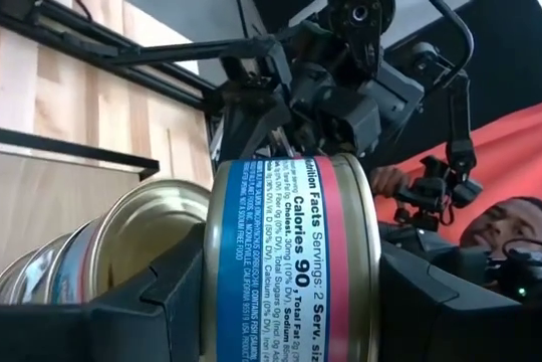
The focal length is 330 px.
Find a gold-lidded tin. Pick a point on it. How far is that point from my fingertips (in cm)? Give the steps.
Where the fingertips would meet: at (275, 241), depth ≈ 11.0 cm
Gold-lidded tin: at (292, 240), depth ≈ 8.4 cm
Forward = object depth − fingertip depth = 8.4 − 11.0 = -2.6 cm
Right of the fingertips ≈ 0.2 cm
Down from the fingertips ≈ -0.4 cm
Total distance = √(forward² + right² + down²) = √((-2.6)² + 0.2² + (-0.4)²) = 2.6 cm
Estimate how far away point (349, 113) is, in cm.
27.7
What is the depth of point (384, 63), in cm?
33.4
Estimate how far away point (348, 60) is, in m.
0.326
